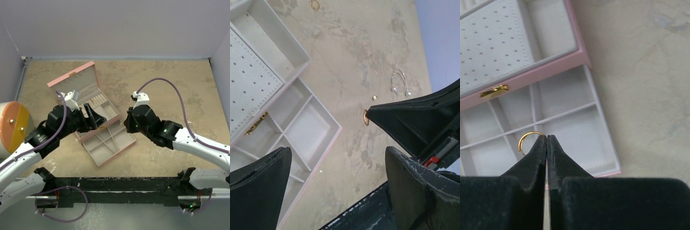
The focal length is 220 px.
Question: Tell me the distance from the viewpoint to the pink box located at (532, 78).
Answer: The depth is 25.0 centimeters.

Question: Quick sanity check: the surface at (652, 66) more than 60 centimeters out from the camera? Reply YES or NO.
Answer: NO

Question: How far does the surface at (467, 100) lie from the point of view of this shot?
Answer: The depth is 25.6 centimeters.

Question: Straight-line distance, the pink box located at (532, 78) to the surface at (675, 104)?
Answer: Estimated: 17.4 centimeters.

